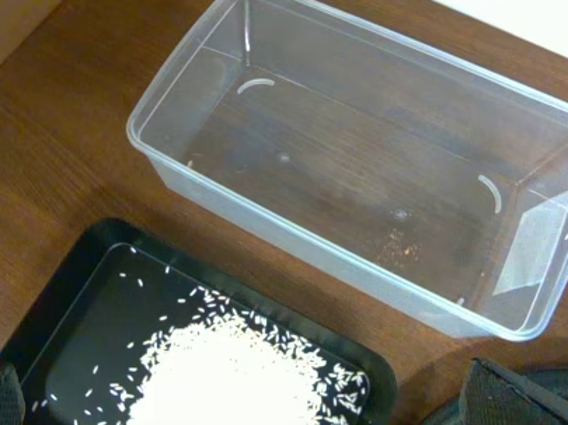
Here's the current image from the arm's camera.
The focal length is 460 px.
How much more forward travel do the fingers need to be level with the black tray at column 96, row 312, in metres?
0.244 metres
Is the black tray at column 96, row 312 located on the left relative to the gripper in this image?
yes
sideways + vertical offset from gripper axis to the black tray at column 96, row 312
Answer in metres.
left 0.127 metres, then down 0.166 metres
